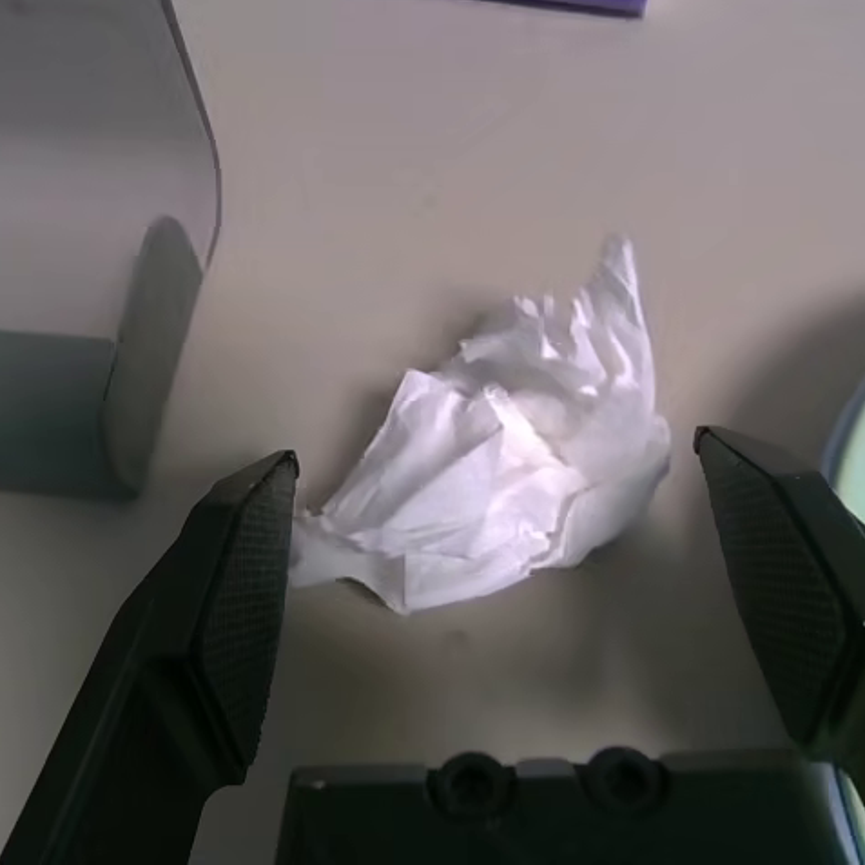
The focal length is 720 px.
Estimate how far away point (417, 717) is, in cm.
12.7
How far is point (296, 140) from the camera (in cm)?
19.3
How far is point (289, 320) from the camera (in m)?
0.166
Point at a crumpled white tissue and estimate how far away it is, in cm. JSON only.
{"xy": [508, 457], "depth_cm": 13.0}
